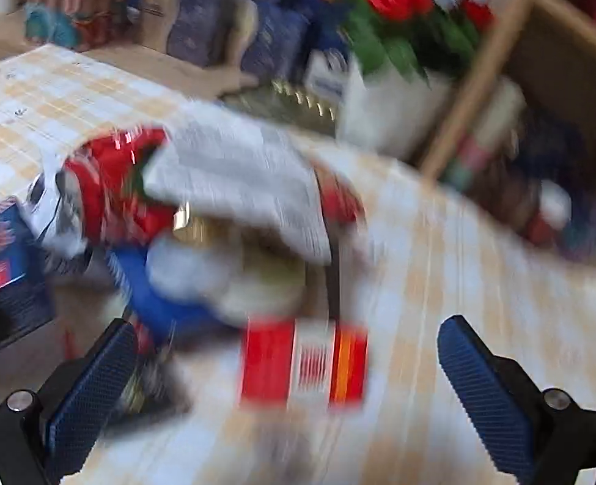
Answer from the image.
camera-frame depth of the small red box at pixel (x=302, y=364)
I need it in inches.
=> Estimated at 9.9 inches.
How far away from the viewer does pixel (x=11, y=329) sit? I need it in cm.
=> About 15.6 centimetres from the camera.
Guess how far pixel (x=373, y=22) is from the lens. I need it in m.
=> Maybe 0.417 metres.
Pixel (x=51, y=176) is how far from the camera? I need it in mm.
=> Its depth is about 246 millimetres.
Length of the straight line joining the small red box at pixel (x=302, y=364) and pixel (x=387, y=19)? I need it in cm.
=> Roughly 40.8 centimetres.
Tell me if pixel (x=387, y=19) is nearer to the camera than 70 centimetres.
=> Yes.
